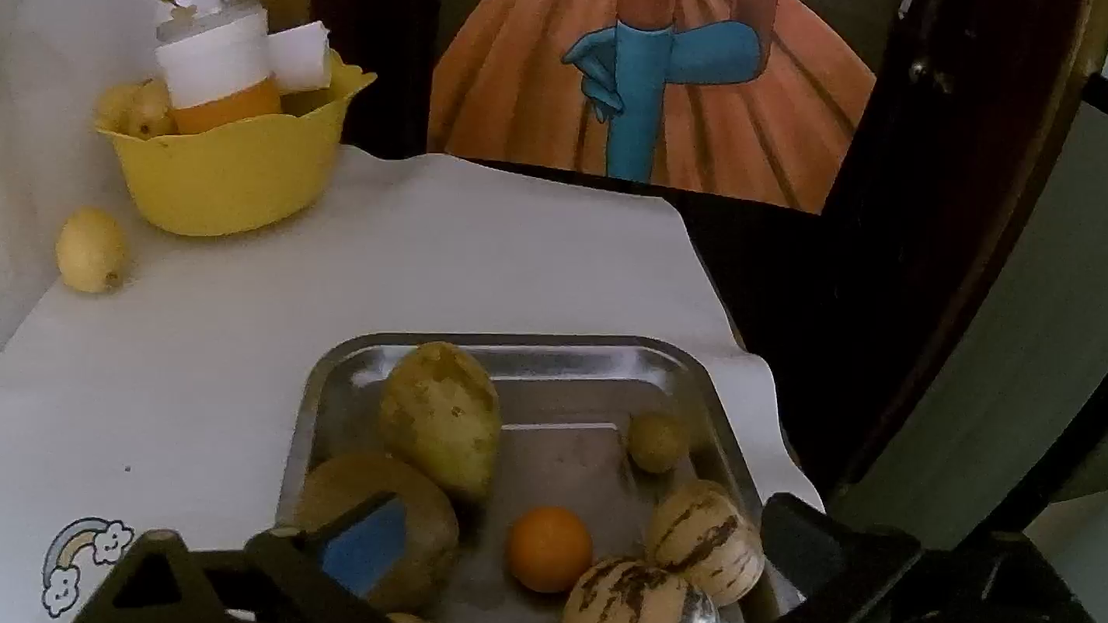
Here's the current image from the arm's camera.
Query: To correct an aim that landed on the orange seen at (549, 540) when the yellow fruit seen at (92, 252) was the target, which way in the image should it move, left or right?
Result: left
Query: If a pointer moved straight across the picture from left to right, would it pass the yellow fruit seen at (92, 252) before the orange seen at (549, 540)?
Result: yes
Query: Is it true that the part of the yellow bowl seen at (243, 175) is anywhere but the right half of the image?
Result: yes
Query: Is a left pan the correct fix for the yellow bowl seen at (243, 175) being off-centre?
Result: yes
